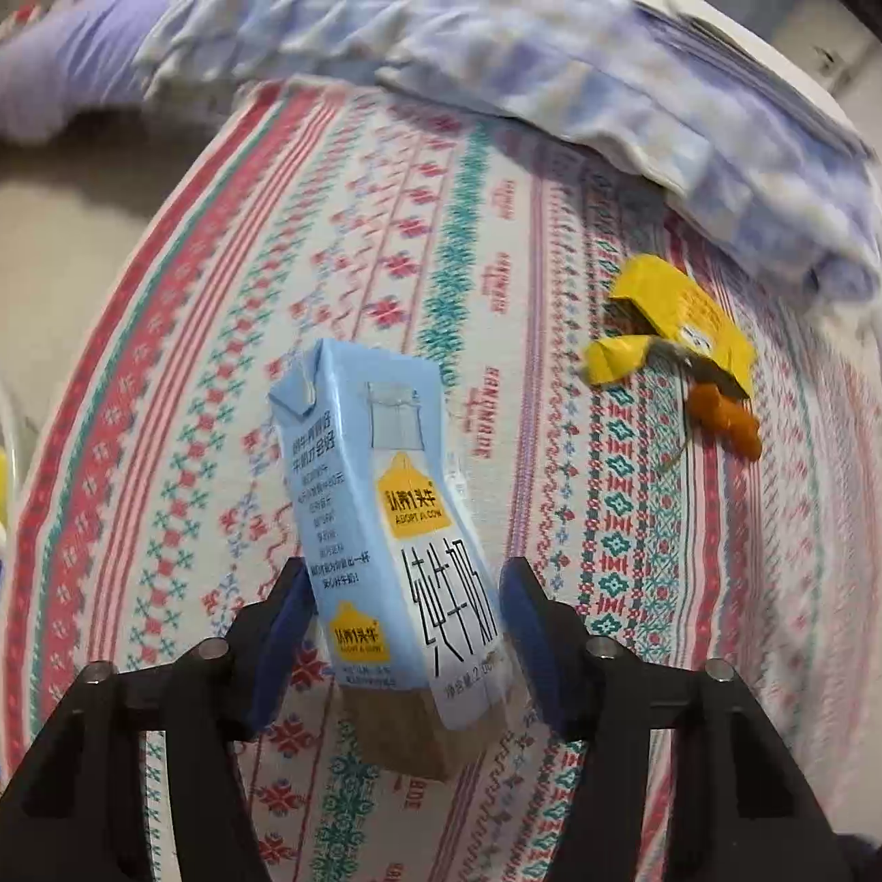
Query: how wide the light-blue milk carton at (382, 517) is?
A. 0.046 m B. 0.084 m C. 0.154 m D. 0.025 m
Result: A
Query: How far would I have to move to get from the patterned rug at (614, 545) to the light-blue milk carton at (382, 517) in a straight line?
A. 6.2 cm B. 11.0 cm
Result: B
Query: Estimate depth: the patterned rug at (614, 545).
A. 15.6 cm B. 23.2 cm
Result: A
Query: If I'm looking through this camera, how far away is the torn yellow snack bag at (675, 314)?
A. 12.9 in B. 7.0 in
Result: B
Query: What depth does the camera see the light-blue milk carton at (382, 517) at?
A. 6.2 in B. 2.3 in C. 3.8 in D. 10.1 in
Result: C
